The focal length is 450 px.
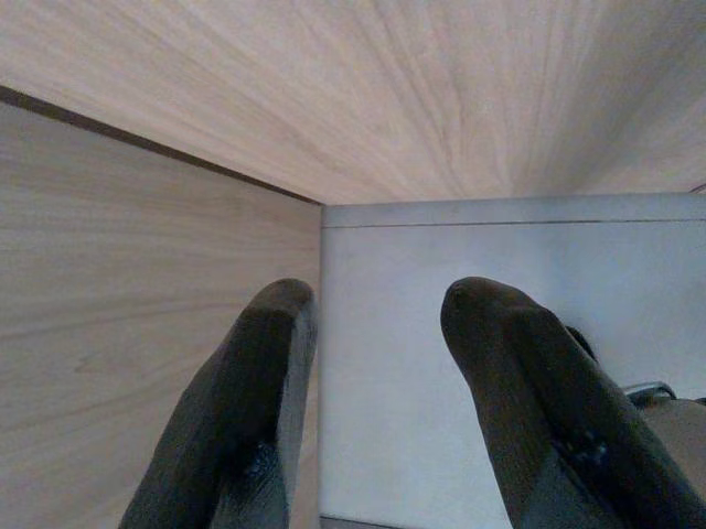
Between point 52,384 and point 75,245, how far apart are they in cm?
9.4

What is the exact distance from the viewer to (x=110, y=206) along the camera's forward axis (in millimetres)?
340

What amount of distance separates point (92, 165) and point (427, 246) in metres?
0.491

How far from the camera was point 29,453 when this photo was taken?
10.82 inches

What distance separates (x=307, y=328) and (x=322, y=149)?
1.031ft

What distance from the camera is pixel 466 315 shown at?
3.54 inches

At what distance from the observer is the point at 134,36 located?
19.5cm

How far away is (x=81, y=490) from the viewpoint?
307mm

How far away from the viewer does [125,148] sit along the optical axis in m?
0.351

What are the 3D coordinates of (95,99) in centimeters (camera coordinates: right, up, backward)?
(-15.4, 9.3, -26.7)

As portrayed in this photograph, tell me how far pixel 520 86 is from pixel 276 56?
13.5 centimetres

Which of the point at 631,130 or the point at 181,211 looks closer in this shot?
the point at 631,130

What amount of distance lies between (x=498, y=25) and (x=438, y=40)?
2.6 centimetres

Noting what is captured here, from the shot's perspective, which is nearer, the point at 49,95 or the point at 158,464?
the point at 158,464

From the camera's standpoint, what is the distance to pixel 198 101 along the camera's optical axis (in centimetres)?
27.1

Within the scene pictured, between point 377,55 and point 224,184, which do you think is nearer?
point 377,55

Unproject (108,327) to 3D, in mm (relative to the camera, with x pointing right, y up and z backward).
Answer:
(-185, -54, -337)

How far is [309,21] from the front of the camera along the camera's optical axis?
18.3 centimetres

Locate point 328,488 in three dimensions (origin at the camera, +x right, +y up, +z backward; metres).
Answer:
(-0.044, -0.405, -0.771)

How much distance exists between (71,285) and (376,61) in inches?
9.94

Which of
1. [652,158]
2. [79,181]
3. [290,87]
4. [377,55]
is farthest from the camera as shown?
[652,158]

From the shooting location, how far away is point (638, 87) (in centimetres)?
25.0

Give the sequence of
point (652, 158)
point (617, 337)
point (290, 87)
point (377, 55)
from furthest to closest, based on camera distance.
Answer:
point (617, 337)
point (652, 158)
point (290, 87)
point (377, 55)
